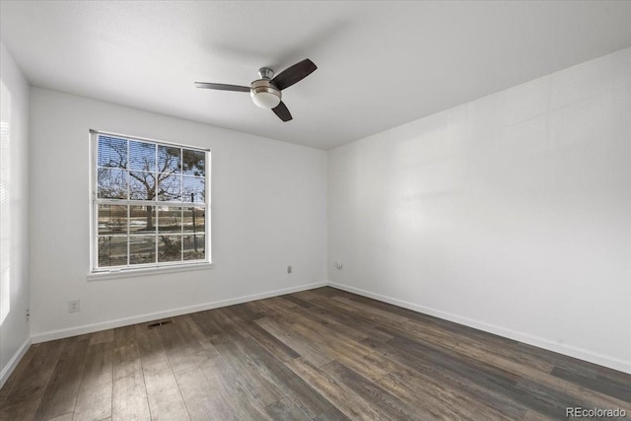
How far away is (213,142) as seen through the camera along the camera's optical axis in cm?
373

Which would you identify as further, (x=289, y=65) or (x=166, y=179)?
(x=166, y=179)

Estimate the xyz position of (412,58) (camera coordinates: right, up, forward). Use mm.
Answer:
(828, 1295, 2246)

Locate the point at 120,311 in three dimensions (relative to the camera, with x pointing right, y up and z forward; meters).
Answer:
(-2.24, -1.16, 3.03)

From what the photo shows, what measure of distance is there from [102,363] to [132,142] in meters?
2.37

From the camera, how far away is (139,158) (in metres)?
3.24

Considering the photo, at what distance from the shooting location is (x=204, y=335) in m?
2.82

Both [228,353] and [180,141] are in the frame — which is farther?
[180,141]

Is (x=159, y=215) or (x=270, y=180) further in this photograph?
(x=270, y=180)

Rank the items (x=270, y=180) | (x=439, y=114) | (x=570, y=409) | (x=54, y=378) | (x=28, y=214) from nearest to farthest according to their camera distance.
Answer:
(x=570, y=409) < (x=54, y=378) < (x=28, y=214) < (x=439, y=114) < (x=270, y=180)

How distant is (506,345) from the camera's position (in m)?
2.56

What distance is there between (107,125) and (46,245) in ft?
4.64

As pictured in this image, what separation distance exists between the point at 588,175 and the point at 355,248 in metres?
2.91

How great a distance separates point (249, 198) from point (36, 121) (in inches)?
94.3

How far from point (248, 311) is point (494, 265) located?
302cm

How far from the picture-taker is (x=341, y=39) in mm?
2012

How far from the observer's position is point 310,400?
1.79m

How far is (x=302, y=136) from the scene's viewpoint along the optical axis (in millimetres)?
4234

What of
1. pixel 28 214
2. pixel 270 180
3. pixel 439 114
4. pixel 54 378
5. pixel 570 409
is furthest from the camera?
pixel 270 180

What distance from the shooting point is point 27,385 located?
6.41ft

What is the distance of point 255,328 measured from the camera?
118 inches

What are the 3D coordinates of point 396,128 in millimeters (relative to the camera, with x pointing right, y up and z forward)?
(1188, 1195, 3846)

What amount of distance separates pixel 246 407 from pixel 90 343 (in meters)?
1.99
